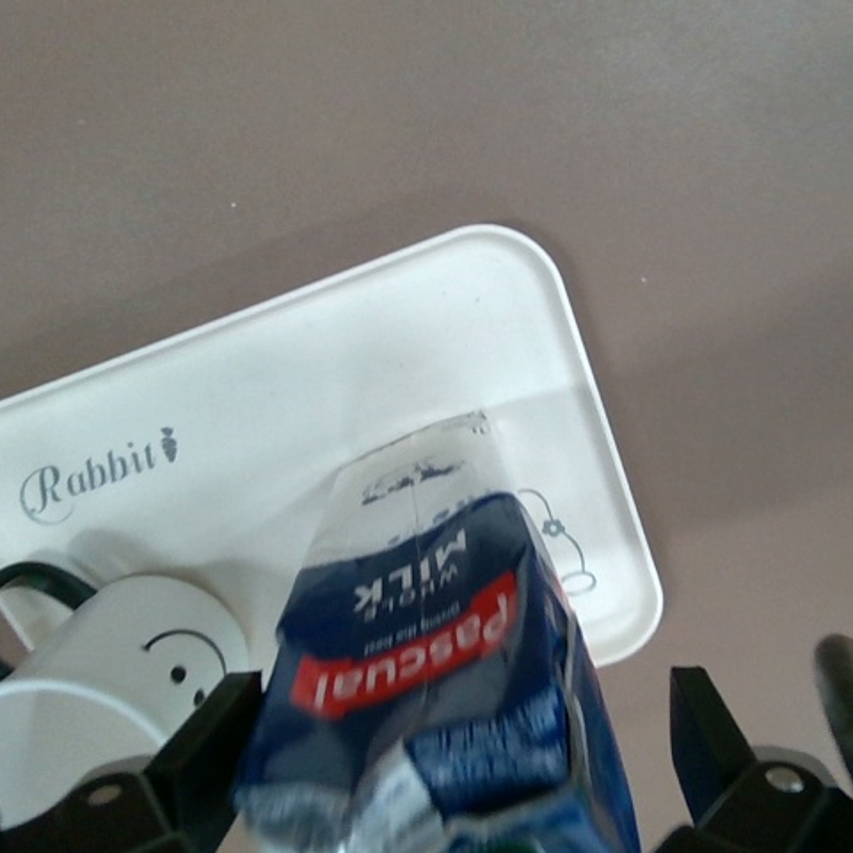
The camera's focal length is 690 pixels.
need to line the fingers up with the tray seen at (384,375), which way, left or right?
Left

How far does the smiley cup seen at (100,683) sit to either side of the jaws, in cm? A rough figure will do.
Left by 15 centimeters

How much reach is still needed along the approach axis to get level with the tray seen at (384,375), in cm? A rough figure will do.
15 centimeters

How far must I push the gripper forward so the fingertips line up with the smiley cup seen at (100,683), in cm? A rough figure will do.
9 centimeters

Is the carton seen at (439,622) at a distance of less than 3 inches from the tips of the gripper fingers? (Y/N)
Y

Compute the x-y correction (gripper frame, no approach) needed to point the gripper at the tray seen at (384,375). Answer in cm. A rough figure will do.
Left by 4 centimeters, up by 7 centimeters

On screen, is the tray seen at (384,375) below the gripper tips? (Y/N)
N

